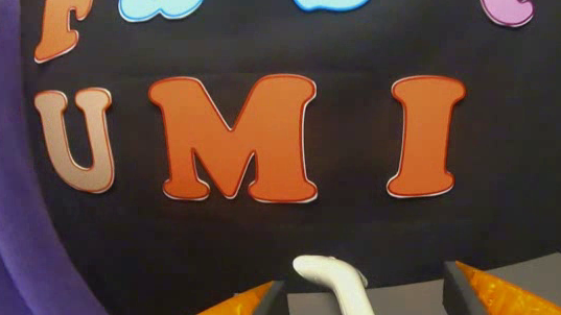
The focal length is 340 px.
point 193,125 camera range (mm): 701
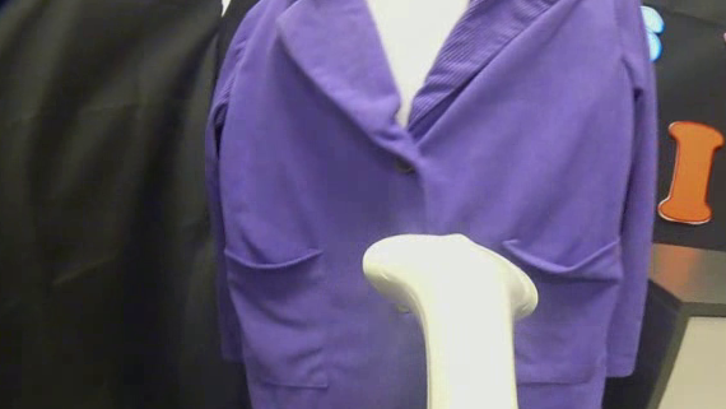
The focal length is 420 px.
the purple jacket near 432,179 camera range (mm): 336
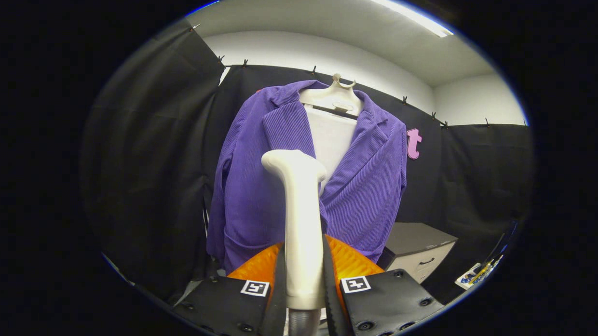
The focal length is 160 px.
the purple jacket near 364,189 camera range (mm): 299
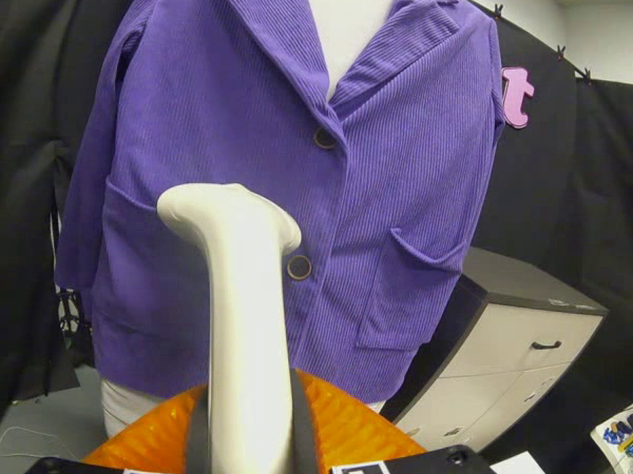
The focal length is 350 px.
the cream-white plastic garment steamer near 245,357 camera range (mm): 112
